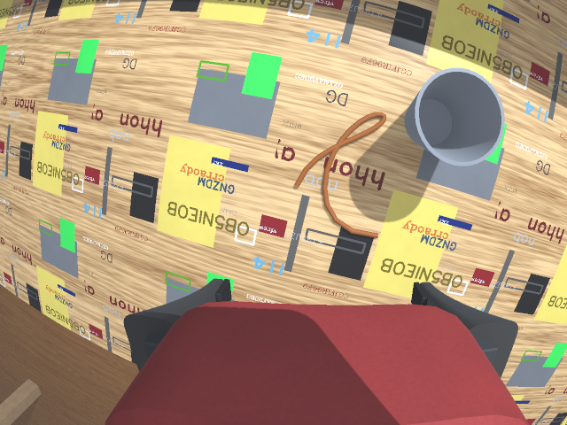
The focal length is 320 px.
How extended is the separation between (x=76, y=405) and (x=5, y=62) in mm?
2501

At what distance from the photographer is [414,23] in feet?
0.850

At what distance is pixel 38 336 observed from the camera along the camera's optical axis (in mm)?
1650

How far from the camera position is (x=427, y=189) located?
0.966 feet

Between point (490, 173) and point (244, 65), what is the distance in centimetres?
27.6

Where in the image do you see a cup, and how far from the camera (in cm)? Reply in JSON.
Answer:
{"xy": [456, 117], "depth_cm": 26.0}

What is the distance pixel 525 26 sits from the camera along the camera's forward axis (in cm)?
23.3

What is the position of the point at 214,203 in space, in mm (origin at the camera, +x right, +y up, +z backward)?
(-73, 10, -334)

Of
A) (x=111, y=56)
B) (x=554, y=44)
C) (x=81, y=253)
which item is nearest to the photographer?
(x=554, y=44)

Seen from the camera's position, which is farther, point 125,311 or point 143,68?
point 125,311

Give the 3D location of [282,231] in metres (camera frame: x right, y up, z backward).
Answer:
(-0.001, -0.020, -0.329)

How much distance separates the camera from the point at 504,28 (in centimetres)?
24.0

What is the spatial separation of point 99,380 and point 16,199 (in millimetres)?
1792

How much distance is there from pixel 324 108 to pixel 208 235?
0.181m

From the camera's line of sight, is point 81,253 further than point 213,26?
Yes

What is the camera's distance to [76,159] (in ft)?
1.161

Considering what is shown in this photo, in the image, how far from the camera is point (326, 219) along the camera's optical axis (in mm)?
318

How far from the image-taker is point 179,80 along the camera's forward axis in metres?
0.311
